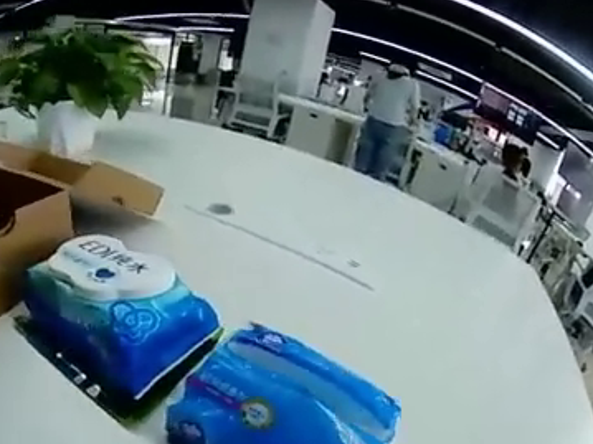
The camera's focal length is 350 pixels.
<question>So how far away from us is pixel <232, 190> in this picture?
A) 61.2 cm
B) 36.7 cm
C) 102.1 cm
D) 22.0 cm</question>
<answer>A</answer>
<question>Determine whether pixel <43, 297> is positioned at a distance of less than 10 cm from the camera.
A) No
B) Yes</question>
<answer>A</answer>
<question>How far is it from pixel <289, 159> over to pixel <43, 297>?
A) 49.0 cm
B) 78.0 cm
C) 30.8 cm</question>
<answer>B</answer>
